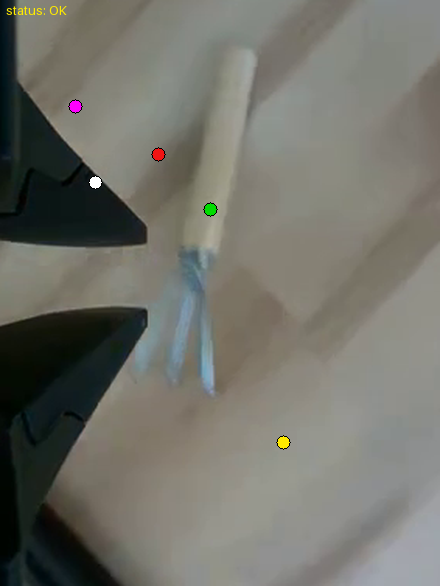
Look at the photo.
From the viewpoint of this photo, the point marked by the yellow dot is 241 millimetres away.
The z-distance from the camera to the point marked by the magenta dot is 235 millimetres.
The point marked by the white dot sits 78 millimetres from the camera.
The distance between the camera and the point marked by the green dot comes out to 233 millimetres.
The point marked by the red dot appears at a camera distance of 233 millimetres.
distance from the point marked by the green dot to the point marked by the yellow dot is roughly 113 millimetres
